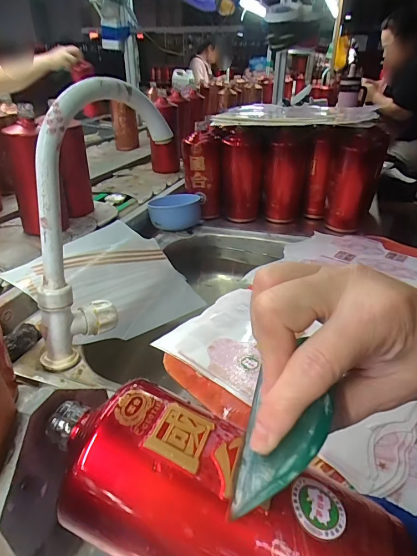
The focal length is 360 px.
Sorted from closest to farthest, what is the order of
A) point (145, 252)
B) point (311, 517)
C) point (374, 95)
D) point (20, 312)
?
point (311, 517) → point (20, 312) → point (145, 252) → point (374, 95)

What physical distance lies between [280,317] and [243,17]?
2.062 metres

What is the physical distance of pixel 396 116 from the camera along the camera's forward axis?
1.808 meters

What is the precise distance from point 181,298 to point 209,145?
12.09 inches

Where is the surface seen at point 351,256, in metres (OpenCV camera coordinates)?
(0.247, -0.037, 0.612)

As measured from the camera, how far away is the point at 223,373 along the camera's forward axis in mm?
382

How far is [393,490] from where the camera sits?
274 mm

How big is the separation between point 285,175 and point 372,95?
154.7cm

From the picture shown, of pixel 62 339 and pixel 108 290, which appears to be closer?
pixel 62 339

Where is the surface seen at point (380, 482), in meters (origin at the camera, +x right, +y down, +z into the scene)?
(0.135, 0.160, 0.279)

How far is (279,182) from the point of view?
75.5 centimetres

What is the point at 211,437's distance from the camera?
0.186 m

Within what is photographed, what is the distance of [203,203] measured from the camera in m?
0.762

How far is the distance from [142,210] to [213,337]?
1.211 ft

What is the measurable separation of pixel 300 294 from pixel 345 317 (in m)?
0.021

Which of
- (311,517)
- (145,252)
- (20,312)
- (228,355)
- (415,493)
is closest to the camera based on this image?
(311,517)

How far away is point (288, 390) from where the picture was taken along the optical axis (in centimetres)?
14.9

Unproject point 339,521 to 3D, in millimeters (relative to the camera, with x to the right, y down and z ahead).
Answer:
(62, 116, 169)

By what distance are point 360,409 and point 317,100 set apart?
73.54 inches

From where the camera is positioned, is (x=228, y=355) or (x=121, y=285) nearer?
(x=228, y=355)

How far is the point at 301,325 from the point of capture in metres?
0.161

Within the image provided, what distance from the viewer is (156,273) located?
2.019 feet

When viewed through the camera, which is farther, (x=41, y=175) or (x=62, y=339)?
(x=62, y=339)
